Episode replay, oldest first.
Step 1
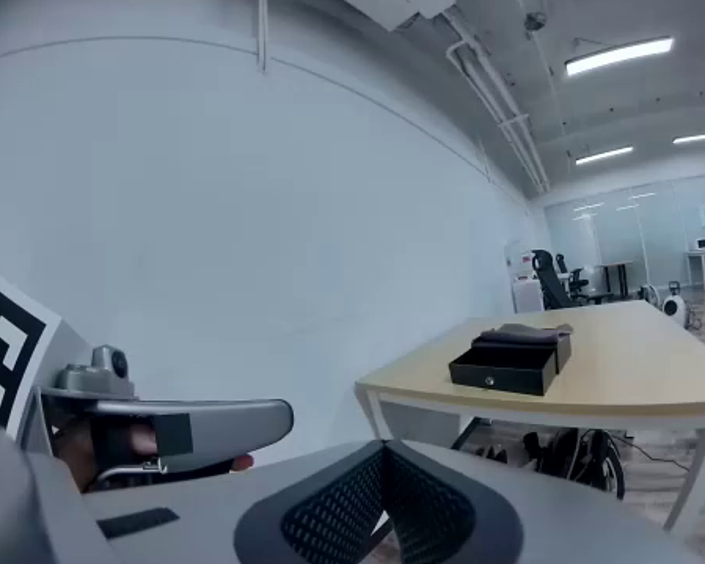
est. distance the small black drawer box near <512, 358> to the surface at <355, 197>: 820 millimetres
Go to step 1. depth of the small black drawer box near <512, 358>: 475 millimetres
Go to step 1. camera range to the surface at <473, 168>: 1943 millimetres
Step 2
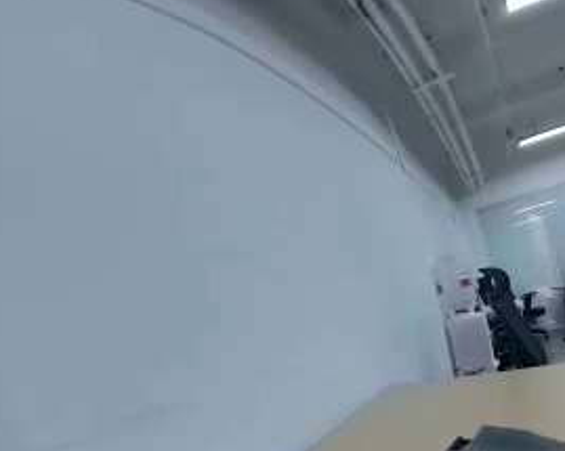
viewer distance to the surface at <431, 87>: 2429 millimetres
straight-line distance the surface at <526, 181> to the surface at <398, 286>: 3581 millimetres
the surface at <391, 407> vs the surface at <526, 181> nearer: the surface at <391, 407>
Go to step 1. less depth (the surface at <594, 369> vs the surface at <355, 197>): the surface at <594, 369>
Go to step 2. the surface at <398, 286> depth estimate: 1476 millimetres
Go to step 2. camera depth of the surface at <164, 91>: 825 millimetres
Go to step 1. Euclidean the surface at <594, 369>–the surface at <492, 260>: 1657 millimetres
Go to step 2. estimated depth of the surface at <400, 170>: 2297 millimetres
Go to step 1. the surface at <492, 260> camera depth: 1780 millimetres
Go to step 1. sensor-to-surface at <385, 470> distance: 86 millimetres
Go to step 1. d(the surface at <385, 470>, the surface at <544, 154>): 5107 millimetres
